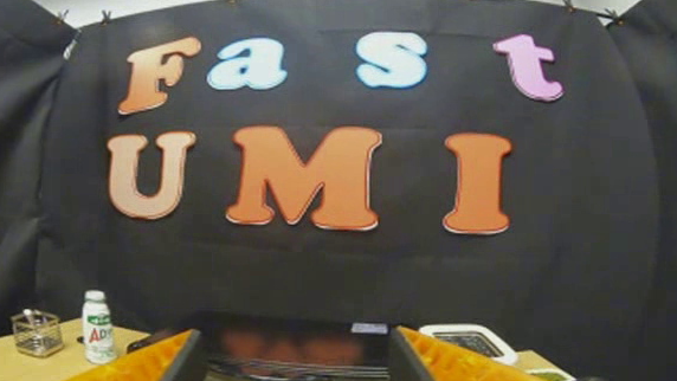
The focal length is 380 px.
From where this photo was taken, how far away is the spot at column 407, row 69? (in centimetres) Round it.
89

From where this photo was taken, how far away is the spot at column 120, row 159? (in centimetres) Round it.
91

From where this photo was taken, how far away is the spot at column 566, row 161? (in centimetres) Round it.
82

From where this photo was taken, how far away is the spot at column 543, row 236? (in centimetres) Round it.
80

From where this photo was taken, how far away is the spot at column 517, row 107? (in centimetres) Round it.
85

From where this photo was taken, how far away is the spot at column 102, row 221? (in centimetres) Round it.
89

